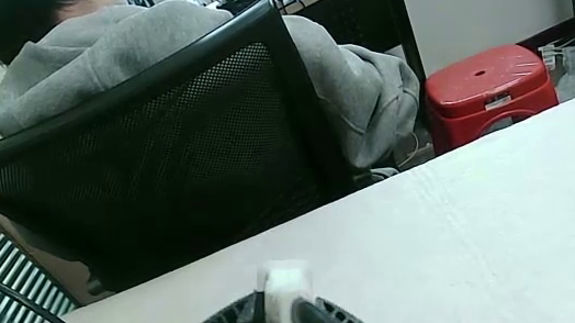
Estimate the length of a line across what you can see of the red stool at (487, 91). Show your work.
Real span ≈ 23.1 cm
Opposite edges: (428, 117), (546, 66)
Span in the image = √((546 - 428)² + (117 - 66)²) = 129 px
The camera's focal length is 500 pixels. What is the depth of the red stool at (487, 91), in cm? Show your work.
Distance = focal length × real span / span in the image = 500 × 23.1 / 129 = 89.5 cm
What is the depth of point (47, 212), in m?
0.57
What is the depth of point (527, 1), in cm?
140.4
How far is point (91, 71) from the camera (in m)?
0.48
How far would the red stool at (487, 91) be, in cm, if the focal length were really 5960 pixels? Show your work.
Distance = focal length × real span / span in the image = 5960 × 23.1 / 129 = 1067.3 cm
